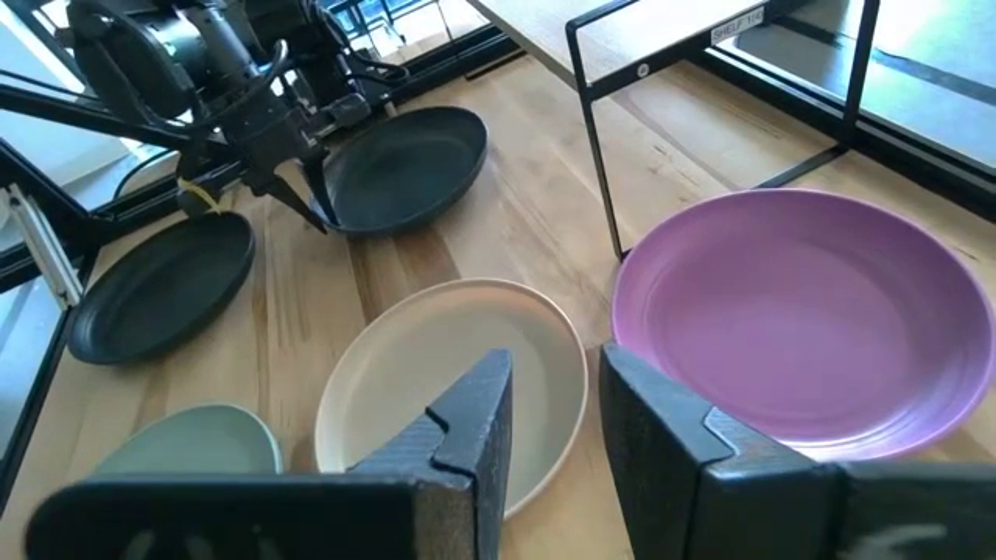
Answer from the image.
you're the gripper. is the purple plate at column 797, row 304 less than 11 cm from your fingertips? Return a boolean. False
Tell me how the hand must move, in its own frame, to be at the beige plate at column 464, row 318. Left: 4.4 cm / down: 10.8 cm / forward: 25.9 cm.
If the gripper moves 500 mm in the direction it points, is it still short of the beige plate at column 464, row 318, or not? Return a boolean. False
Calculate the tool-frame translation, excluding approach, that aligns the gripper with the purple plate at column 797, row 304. Right: 17.1 cm / down: 6.9 cm.
